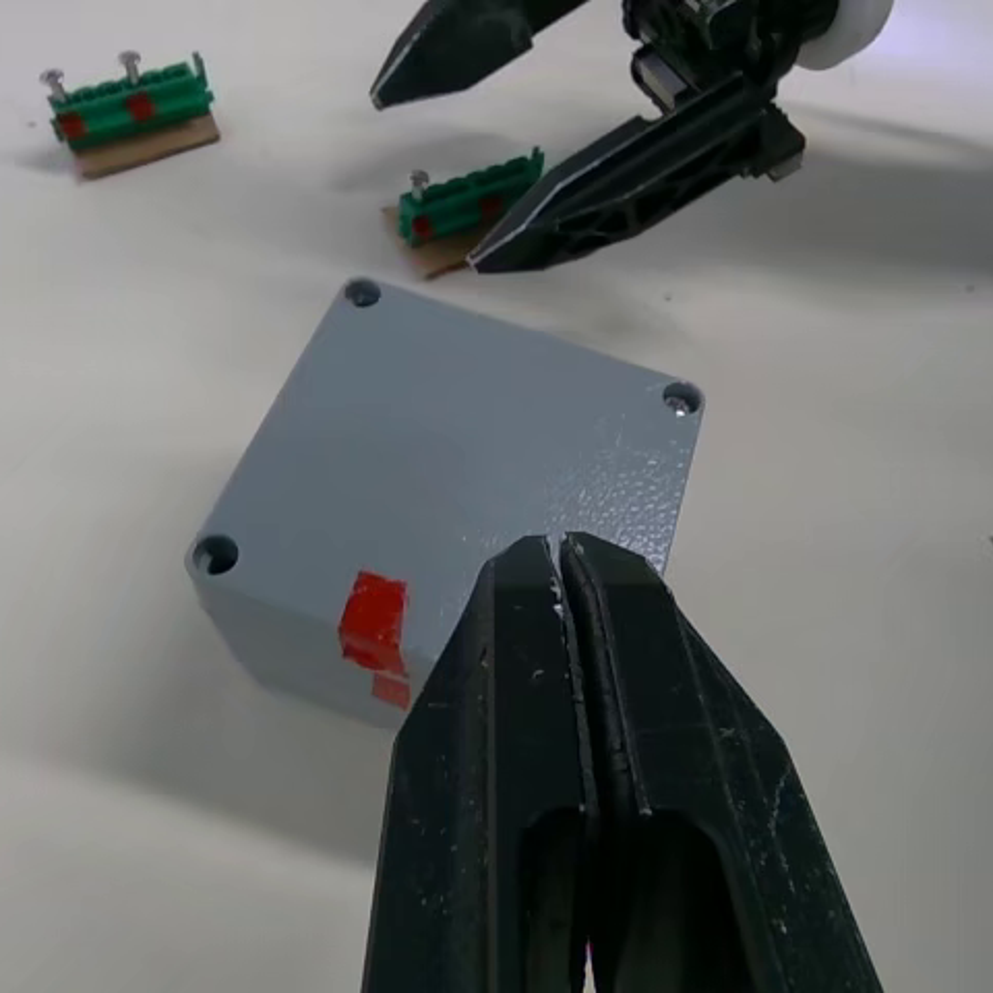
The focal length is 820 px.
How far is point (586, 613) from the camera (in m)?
0.07
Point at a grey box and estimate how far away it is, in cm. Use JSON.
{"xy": [433, 433], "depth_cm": 14.7}
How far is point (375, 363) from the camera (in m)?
0.15
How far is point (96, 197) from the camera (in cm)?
25.7
